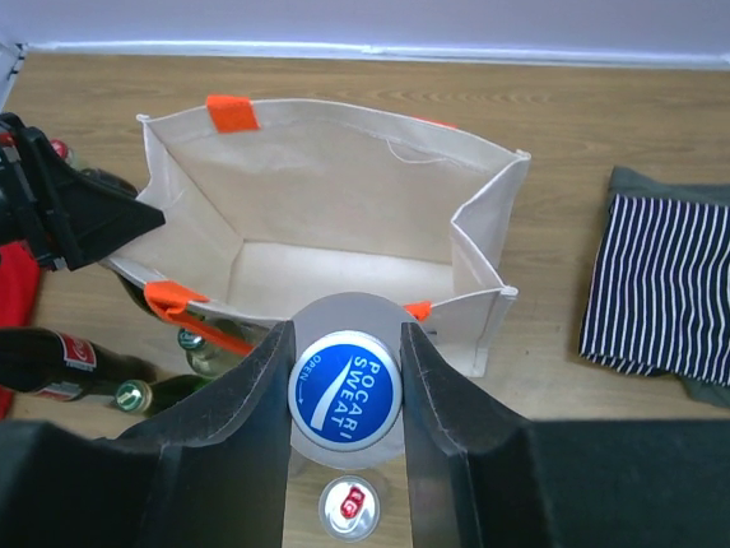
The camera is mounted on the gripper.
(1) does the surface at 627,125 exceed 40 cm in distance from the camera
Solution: Yes.
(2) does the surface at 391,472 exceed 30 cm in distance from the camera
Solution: Yes.
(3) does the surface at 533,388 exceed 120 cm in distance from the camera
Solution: No.
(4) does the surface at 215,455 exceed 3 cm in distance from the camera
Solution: Yes.
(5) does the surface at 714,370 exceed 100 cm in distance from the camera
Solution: No.
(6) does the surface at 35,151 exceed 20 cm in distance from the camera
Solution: Yes.
